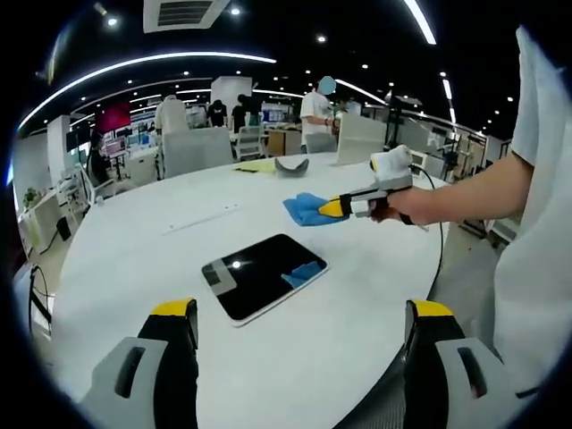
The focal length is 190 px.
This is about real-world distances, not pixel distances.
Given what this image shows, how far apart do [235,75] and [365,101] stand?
13.535ft

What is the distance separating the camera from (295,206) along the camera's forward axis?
14.89 inches

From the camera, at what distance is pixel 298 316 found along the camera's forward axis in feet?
0.950

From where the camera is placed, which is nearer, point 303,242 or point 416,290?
point 416,290

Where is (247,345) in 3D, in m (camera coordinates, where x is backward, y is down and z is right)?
(-0.233, 0.190, -0.076)

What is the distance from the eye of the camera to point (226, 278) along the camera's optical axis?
0.343 m

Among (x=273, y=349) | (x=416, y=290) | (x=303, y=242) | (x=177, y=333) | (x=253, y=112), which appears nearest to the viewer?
(x=177, y=333)

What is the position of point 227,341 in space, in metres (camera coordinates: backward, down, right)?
(-0.233, 0.188, -0.108)

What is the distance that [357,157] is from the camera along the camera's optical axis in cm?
135.4

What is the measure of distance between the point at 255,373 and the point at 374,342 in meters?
0.191

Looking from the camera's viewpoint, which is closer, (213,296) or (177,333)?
(177,333)

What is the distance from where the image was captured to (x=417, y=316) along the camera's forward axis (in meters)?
0.076

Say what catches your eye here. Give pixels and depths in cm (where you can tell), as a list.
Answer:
- white round table (134,259)
- mirror (255,279)
- yellow sheet (255,166): 106.5 cm
- blue cleaning cloth (307,209): 36.8 cm
- white strip (201,216): 54.8 cm

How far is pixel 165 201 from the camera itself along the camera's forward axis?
2.068 ft

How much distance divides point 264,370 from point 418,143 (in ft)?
21.129

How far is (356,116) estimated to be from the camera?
1.143 m

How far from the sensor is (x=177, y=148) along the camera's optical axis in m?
0.916

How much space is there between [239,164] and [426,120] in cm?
612.6
